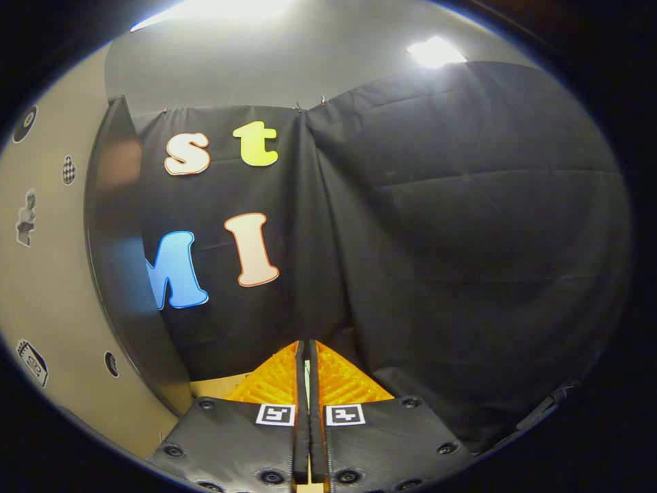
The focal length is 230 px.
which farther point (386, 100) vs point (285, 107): Point (285, 107).
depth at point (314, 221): 33.5 inches.
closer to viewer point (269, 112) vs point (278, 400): Point (278, 400).
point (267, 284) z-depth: 29.3 inches.
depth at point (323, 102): 34.3 inches.
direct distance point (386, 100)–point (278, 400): 37.6 inches.
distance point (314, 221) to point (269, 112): 25.5 inches.
